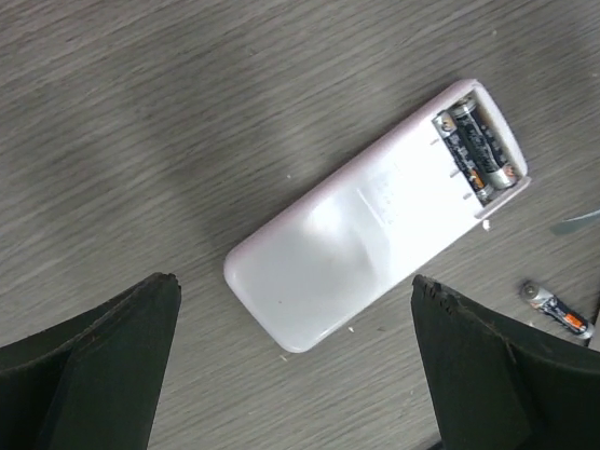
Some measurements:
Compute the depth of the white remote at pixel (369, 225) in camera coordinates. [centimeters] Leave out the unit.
18.8
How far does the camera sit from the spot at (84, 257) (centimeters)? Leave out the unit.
17.6
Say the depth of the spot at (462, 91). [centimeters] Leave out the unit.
16.8
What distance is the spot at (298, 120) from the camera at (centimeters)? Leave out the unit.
17.5
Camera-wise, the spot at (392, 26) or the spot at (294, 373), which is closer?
spot at (392, 26)
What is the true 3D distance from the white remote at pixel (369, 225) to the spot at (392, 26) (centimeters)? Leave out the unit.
8.3
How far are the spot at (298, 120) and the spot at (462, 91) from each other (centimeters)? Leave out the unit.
6.6
